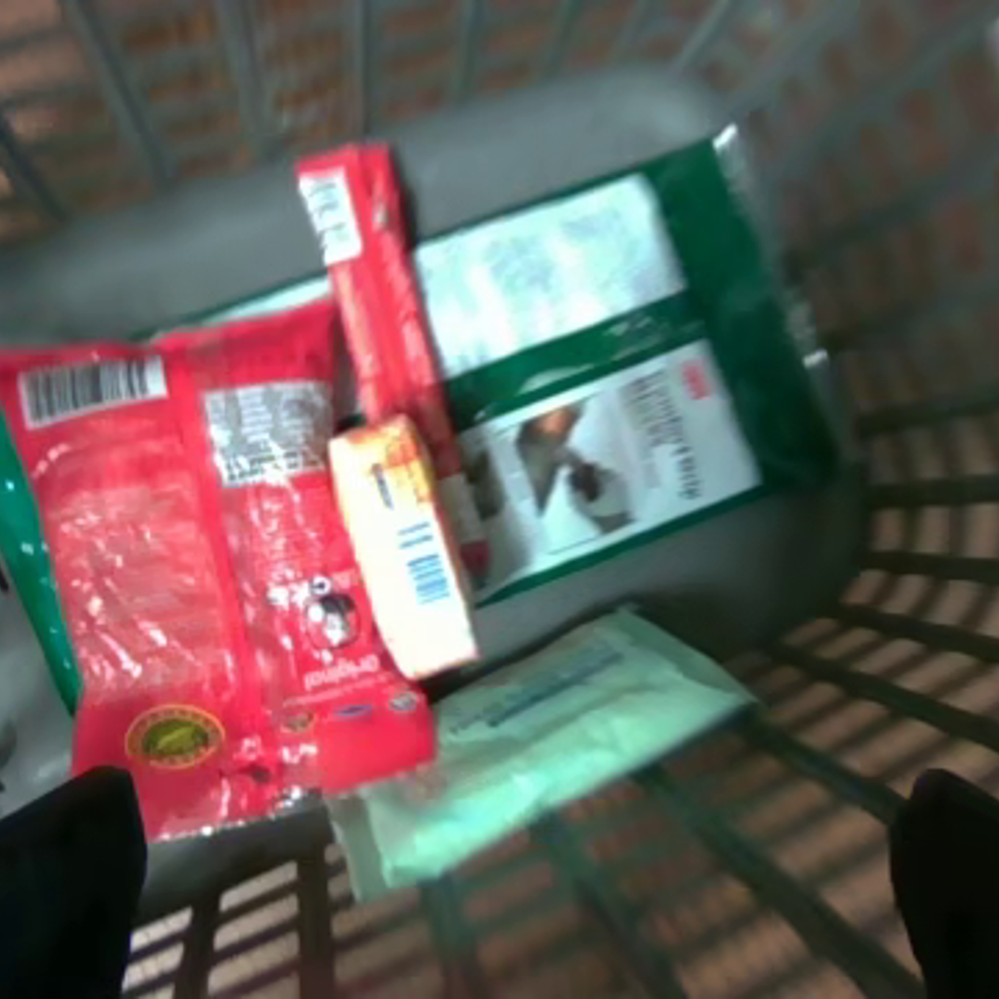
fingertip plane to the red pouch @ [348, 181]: 0.265 meters
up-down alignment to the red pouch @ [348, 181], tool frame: up: 0.033 meters
